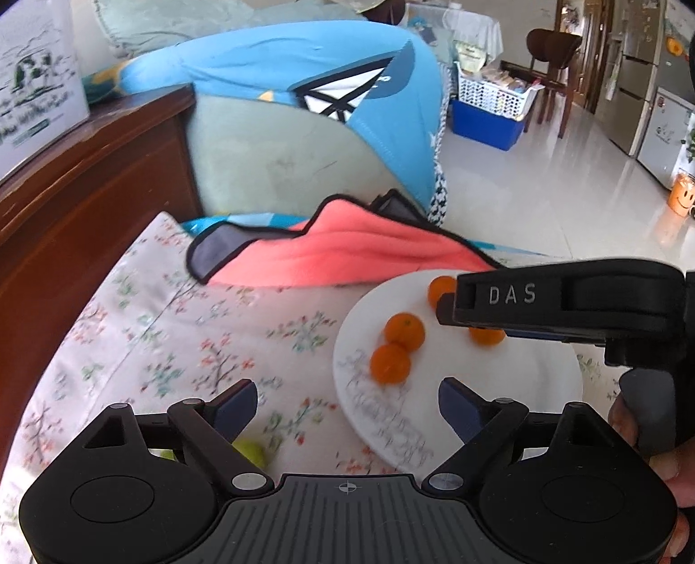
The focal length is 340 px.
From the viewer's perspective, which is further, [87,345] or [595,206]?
[595,206]

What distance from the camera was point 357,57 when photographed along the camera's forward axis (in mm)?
289

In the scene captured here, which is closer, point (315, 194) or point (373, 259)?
point (373, 259)

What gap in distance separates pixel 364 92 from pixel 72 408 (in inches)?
16.28

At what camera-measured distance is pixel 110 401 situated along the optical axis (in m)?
0.22

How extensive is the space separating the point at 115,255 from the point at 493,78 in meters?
1.71

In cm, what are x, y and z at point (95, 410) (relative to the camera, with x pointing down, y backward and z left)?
(10.7, -21.7, 22.1)

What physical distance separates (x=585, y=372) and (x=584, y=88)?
477.8 cm

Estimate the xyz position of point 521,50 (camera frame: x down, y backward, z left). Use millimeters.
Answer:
(-2270, -2351, -1653)

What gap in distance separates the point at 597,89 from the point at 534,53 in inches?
68.76

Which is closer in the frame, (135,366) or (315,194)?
(135,366)

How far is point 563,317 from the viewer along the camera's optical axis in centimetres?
8.6

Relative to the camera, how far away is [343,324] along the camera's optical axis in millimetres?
273

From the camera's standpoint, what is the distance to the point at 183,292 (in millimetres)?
324

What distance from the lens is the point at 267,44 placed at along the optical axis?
0.29m

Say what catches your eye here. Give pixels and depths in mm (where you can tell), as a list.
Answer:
- white box (29, 82)
- white plate (520, 379): 240 mm
- dark wooden cabinet (78, 194): 233 mm
- green fruit (254, 453)

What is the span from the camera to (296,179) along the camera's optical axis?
0.40 m

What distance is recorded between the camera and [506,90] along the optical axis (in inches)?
51.00
